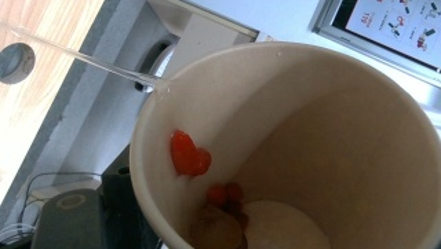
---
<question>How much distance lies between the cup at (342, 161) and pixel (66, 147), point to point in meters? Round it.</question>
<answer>approximately 1.74 metres</answer>
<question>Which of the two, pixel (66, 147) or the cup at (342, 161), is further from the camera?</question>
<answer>pixel (66, 147)</answer>
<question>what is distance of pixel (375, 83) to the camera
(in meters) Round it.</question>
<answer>approximately 0.09 metres</answer>
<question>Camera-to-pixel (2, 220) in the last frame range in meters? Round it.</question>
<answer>approximately 1.45 metres</answer>
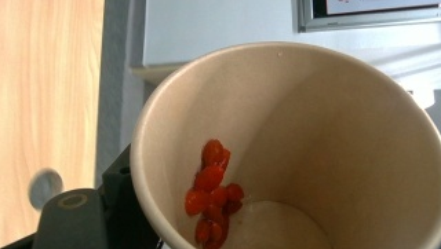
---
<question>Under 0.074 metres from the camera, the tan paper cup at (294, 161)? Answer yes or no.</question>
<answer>no</answer>
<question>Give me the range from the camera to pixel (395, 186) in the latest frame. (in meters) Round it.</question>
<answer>approximately 0.08 metres</answer>
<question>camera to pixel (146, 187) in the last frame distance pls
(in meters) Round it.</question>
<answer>approximately 0.07 metres</answer>
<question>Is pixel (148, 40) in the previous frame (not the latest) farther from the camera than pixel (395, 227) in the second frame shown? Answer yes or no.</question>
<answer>yes</answer>
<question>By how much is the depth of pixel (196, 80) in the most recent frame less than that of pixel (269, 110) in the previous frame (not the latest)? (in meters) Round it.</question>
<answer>0.03 metres</answer>
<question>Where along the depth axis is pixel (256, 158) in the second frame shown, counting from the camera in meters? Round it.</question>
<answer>approximately 0.14 metres</answer>
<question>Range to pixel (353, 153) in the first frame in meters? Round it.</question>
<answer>approximately 0.10 metres</answer>
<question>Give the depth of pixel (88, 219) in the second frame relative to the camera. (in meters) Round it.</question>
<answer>approximately 0.06 metres</answer>
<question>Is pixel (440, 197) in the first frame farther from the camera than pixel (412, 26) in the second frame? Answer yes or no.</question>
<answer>no</answer>
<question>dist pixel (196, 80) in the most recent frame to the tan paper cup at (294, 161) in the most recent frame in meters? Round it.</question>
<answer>approximately 0.07 metres</answer>
